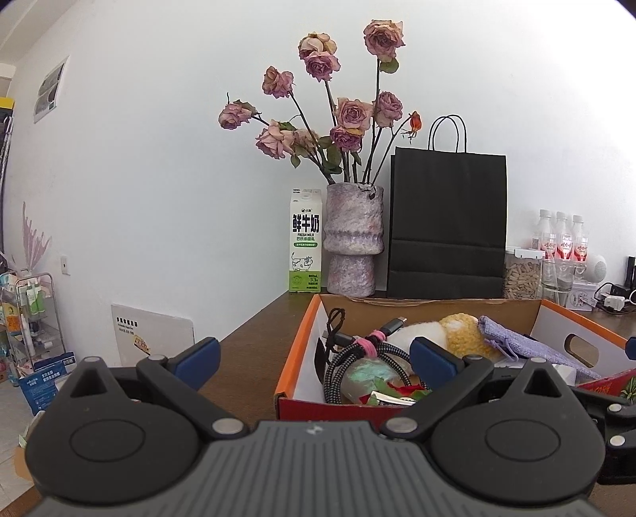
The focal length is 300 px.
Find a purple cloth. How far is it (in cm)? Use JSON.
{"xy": [502, 338], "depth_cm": 21.8}
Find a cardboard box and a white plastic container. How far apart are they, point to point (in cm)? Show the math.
Cardboard box: at (305, 207), depth ≈ 64.5 cm
White plastic container: at (522, 277), depth ≈ 54.1 cm
Gap across the image ≈ 50.1 cm
Depth gap = 64.5 - 54.1 = 10.4 cm
Straight-line distance = √(gap across the image² + depth gap²) = √(50.1² + 10.4²) = 51.2 cm
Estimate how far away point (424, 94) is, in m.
0.633
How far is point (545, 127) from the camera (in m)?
0.561
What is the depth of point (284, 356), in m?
0.352
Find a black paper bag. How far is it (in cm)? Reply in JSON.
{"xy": [447, 234], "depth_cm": 57.2}
